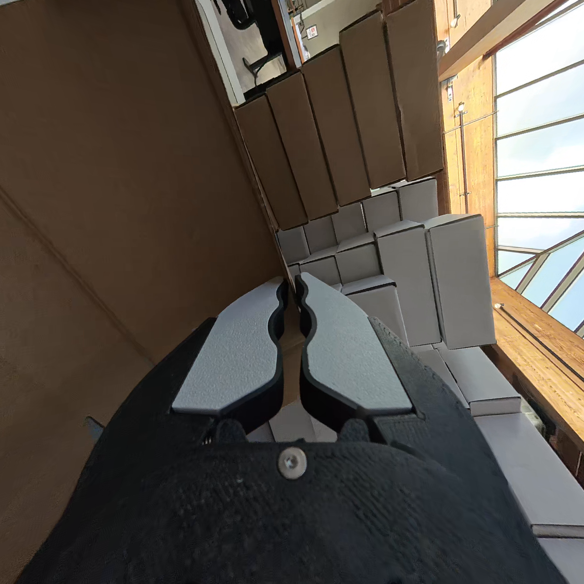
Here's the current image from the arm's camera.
What's the depth to the spot at pixel <56, 39>?
a) 18.6cm
b) 8.6cm
c) 12.6cm
d) 5.8cm
b
please estimate depth for the spot at pixel <25, 340>
a) 29.9cm
b) 20.9cm
c) 14.6cm
d) 10.2cm
d
How much distance lies between the wooden sill located at <537, 341> and the box located at <110, 189>, point to point?
a) 130.0cm
b) 1366.7cm
c) 623.8cm
d) 284.7cm
c
Could you work out the distance between the spot at pixel <167, 50> and the spot at pixel <386, 353>?
a) 13.2cm
b) 8.6cm
a
what depth is the box located at <110, 189> at
a) 10.8cm
b) 31.9cm
c) 54.8cm
d) 18.5cm
a
Tell me the distance from the camera to the wooden sill located at <537, 341>.
a) 742.8cm
b) 257.4cm
c) 437.2cm
c
Distance, the spot at pixel <507, 2> to the spot at pixel <44, 385>?
a) 53.9cm
b) 457.3cm
c) 109.9cm
d) 224.2cm
b
